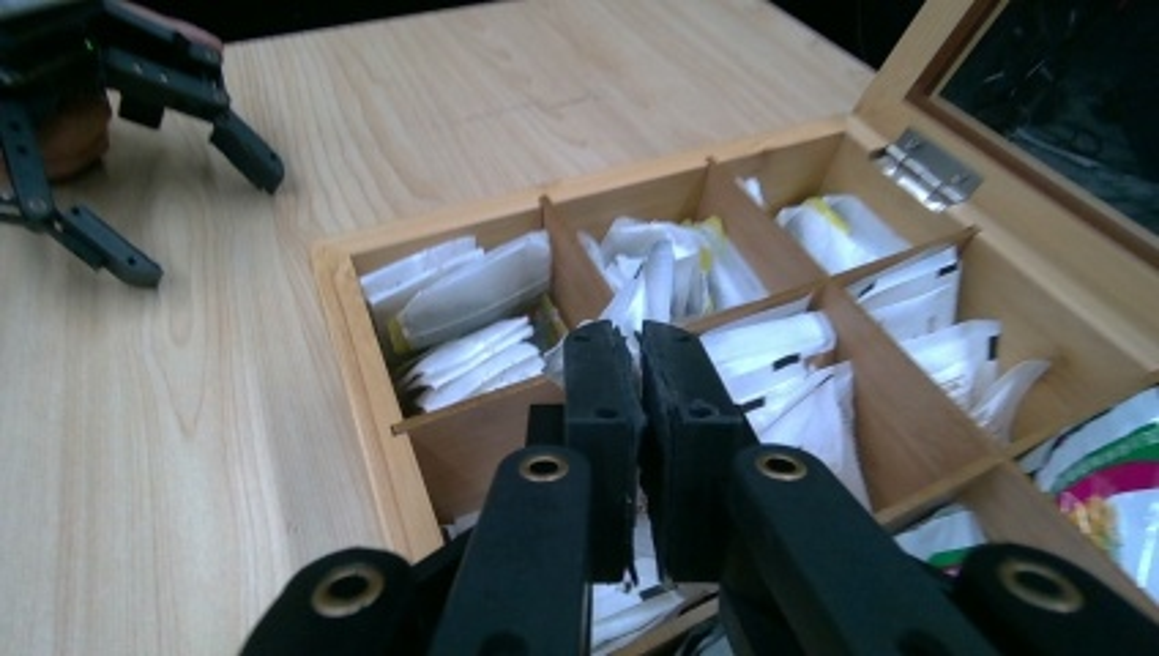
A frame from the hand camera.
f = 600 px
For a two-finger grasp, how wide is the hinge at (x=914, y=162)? 1.9 cm
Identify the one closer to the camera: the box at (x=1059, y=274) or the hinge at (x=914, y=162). the box
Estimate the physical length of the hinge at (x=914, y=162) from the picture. 3.6 cm
